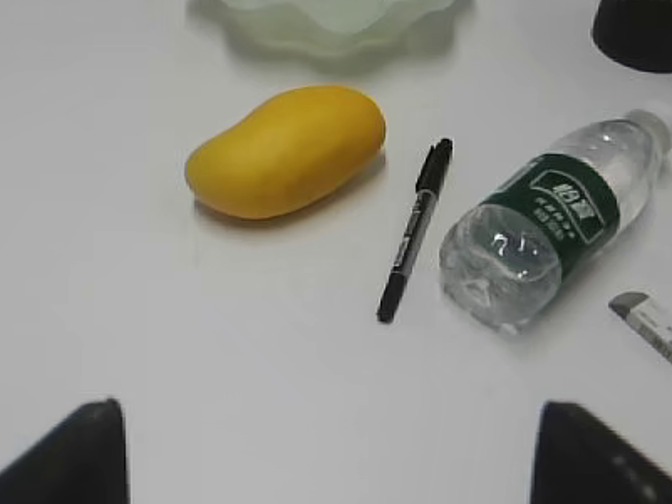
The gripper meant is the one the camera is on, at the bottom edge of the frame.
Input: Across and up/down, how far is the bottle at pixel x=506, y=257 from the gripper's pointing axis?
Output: Right by 90mm, down by 73mm
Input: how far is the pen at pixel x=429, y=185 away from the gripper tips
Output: 369mm
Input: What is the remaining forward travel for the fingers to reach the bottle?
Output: 266mm
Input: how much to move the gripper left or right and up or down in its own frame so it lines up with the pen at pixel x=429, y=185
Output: Right by 65mm, down by 65mm
